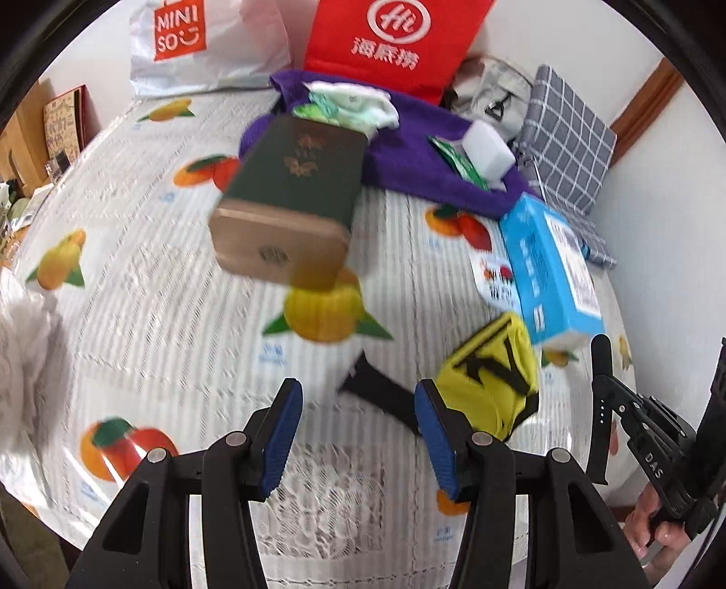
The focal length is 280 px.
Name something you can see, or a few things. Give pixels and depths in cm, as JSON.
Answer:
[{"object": "white block", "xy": [488, 145], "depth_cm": 27.5}, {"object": "bench", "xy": [159, 295], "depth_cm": 15.6}, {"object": "crumpled white-and-green cloth", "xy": [349, 106], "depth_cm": 22.9}]

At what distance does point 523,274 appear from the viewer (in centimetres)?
24.9

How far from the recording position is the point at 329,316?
7.40 inches

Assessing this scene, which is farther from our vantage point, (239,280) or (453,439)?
(239,280)

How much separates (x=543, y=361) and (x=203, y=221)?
0.333 meters

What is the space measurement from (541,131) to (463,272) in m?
0.315

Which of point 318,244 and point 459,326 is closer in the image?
point 318,244

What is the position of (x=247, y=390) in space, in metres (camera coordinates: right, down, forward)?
(-0.066, 0.045, 0.153)

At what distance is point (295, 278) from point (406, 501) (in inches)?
6.49

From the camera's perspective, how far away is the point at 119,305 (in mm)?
143

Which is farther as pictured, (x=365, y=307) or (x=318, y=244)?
(x=365, y=307)

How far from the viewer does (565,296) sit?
19.5cm

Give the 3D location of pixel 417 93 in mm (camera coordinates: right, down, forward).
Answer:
(93, -349, 329)

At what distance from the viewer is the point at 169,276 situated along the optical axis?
0.163 m

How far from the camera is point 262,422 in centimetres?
8.3

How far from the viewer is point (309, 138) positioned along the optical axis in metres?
0.165

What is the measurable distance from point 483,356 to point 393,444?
0.275 ft

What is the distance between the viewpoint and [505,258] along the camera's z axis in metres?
0.274
